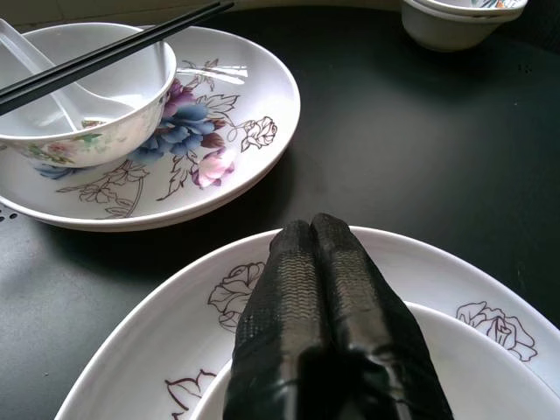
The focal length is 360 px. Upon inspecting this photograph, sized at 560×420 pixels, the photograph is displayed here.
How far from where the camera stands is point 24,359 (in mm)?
165

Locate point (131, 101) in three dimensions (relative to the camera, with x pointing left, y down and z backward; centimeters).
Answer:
(10.1, -7.1, -24.1)

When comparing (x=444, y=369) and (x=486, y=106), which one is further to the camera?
(x=486, y=106)

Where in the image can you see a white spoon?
(35,70)

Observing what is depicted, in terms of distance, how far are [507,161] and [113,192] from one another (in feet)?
0.936

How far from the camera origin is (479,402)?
0.136m

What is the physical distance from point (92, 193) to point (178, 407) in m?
0.140

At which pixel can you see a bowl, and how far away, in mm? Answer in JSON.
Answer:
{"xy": [98, 150], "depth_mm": 204}

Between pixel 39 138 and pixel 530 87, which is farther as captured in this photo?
pixel 530 87

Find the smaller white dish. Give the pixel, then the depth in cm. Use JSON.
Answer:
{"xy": [472, 359], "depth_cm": 13.5}

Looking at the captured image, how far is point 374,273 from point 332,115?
0.239 metres

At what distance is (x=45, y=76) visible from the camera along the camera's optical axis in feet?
0.653

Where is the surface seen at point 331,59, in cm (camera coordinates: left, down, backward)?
(-5.1, -14.3, -34.5)

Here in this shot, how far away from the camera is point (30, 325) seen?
0.175 m

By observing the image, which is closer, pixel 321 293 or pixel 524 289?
pixel 321 293

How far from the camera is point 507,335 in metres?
0.151

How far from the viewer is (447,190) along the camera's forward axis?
246 millimetres

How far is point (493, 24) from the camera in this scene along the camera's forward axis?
1.082 ft

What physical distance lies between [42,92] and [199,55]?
126 mm

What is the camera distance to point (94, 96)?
232 millimetres
